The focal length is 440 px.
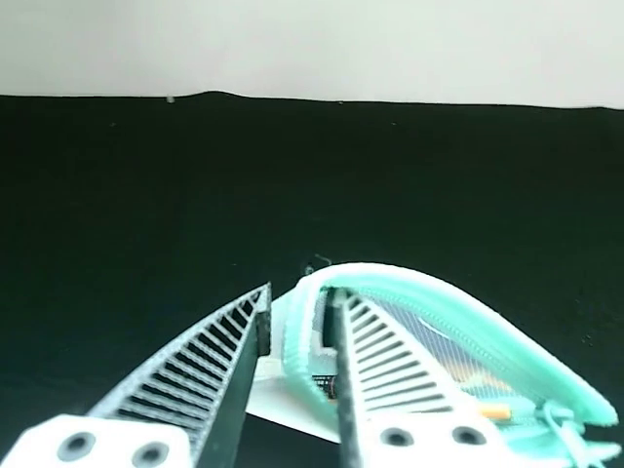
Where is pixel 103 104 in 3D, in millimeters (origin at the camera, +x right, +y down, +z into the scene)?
(-199, -128, 424)

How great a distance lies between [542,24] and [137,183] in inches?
15.40

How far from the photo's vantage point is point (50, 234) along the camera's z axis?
0.362 meters

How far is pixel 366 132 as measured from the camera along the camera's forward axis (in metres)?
0.401

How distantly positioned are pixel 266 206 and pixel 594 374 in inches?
10.53

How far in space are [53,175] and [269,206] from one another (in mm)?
195

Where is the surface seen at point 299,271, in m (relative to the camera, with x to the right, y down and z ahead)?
(-0.009, 0.026, 0.342)

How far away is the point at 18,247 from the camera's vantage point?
1.173 ft

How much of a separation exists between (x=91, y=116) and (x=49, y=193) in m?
0.087

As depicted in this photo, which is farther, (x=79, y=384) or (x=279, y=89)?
(x=279, y=89)

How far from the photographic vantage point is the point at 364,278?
148 mm

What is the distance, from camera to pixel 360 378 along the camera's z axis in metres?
0.095

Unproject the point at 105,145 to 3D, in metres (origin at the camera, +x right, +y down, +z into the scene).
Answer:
(-0.187, -0.085, 0.403)

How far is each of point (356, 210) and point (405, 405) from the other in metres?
0.284

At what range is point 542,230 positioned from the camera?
35.0 centimetres

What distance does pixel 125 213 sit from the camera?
371mm

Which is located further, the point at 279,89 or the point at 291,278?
the point at 279,89

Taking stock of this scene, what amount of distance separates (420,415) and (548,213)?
1.084ft

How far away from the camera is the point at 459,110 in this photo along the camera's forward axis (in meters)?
0.407

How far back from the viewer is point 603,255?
33.8cm
